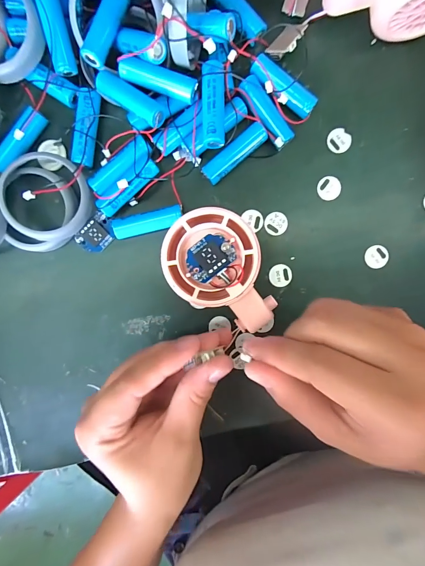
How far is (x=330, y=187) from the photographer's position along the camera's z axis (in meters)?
0.22

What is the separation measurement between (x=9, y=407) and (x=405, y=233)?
32.2 cm

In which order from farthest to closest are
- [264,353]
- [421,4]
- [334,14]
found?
[334,14] → [421,4] → [264,353]

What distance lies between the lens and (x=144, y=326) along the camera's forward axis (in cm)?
22.7

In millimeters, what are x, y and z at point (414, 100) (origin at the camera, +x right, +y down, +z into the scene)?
(142, -128, 216)

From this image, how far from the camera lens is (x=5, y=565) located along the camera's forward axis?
3.704 feet

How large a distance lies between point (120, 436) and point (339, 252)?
18.7 cm

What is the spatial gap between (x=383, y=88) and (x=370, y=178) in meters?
0.06

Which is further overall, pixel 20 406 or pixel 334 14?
pixel 20 406

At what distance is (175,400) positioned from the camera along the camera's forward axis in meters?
0.17

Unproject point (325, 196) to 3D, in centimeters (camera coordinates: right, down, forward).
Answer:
(8.2, -6.2, 22.1)

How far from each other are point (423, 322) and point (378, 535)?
0.455ft

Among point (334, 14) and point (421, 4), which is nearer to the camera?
point (421, 4)

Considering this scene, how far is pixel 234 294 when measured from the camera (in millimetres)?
175

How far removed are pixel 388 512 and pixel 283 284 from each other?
5.62 inches

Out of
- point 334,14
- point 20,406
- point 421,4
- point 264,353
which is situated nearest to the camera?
point 264,353

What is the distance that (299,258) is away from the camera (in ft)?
0.74

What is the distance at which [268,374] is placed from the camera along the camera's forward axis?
0.15 metres

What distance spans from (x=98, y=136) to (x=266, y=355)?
186mm

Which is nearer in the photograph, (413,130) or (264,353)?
(264,353)

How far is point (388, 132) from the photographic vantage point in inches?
8.57

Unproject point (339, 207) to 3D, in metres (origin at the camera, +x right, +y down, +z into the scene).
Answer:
(0.092, -0.055, 0.222)

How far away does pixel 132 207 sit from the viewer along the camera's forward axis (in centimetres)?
22.1
